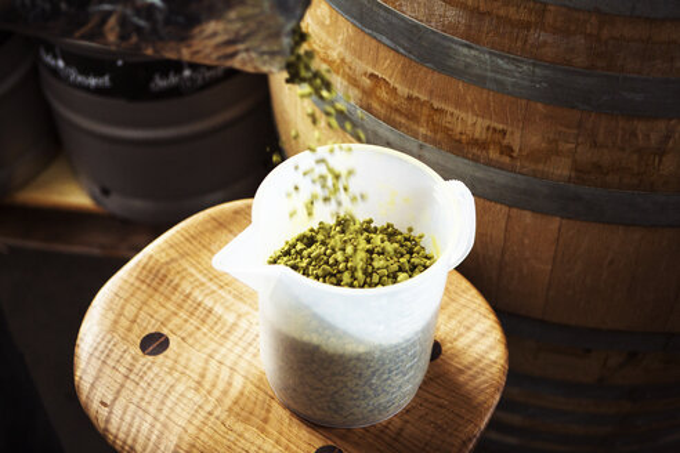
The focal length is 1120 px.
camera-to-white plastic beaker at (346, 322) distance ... 805 mm
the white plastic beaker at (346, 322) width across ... 172 mm
